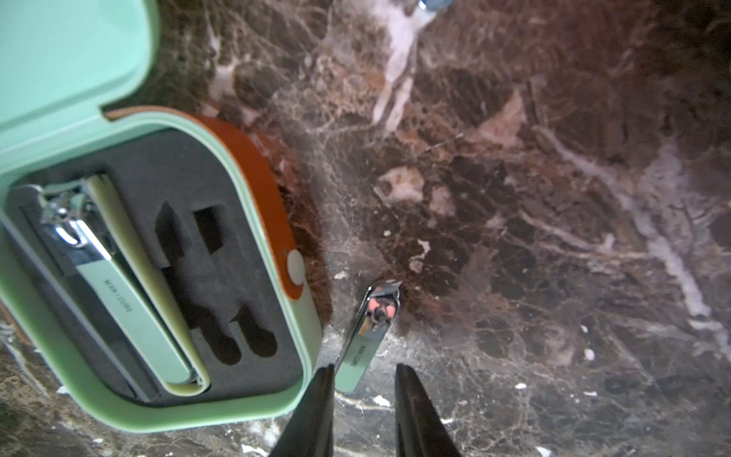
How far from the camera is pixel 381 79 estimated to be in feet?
0.262

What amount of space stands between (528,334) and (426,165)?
0.251 feet

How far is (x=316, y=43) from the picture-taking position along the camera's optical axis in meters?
0.078

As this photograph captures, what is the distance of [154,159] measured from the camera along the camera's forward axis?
0.081 m

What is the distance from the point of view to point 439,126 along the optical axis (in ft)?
0.271

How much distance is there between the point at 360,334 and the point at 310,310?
21mm

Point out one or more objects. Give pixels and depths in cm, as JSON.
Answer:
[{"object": "large nail clipper", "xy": [131, 313], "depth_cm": 9.3}, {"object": "small nail clipper", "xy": [367, 336], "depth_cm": 10.0}, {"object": "mint green case", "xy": [198, 415], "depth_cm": 11.1}]

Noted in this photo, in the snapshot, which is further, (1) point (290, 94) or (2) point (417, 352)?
(2) point (417, 352)

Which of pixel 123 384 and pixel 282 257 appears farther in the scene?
pixel 123 384

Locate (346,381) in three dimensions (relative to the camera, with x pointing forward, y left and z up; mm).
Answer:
(111, 7, -59)

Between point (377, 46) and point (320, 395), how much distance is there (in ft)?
0.328

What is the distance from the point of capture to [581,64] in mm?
74

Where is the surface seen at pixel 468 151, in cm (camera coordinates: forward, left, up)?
(8.4, -3.5, 2.5)

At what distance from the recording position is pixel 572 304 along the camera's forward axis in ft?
0.321

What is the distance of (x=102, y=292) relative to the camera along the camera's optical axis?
0.089 metres

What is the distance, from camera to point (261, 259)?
87 millimetres

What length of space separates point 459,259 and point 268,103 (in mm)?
84
